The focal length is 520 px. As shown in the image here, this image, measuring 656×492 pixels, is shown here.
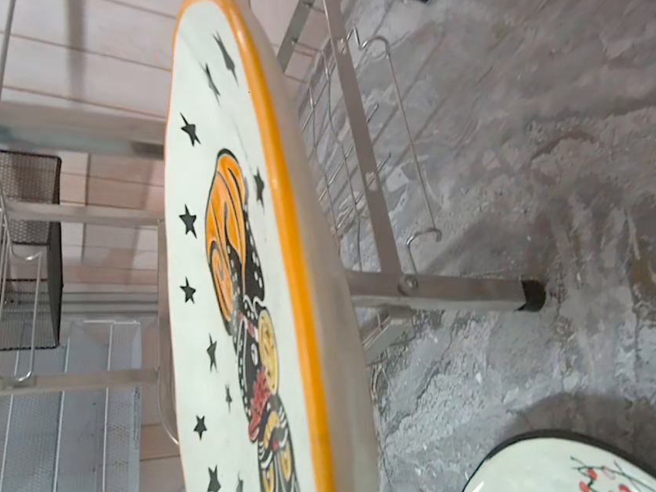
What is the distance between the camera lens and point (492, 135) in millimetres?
312

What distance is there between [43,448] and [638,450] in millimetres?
869

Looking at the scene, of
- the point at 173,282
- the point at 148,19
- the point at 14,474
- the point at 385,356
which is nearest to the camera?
the point at 173,282

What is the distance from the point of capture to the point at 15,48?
556 mm

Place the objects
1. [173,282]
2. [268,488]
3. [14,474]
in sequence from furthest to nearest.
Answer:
1. [14,474]
2. [173,282]
3. [268,488]

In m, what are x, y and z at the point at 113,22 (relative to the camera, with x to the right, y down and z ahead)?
(-0.217, -0.214, 0.544)

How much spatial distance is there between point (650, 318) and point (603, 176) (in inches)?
2.56

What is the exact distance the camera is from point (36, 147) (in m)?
0.216

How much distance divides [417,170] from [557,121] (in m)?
0.131

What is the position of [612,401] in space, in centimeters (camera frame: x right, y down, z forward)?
(13.1, 6.6, 23.3)

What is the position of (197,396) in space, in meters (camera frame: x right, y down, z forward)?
(-0.052, 0.056, 0.215)

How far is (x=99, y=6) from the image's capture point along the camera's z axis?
0.526 meters

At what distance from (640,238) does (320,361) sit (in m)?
0.204

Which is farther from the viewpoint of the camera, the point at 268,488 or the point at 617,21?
the point at 617,21

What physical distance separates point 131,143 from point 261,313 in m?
0.122

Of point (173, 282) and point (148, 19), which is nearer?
point (173, 282)

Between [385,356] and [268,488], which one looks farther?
[385,356]

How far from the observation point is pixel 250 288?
0.151 meters

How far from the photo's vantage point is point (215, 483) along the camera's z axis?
0.659ft

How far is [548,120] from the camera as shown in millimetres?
272

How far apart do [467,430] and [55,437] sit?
754 millimetres

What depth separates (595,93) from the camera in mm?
244

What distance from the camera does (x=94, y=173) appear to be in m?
0.734
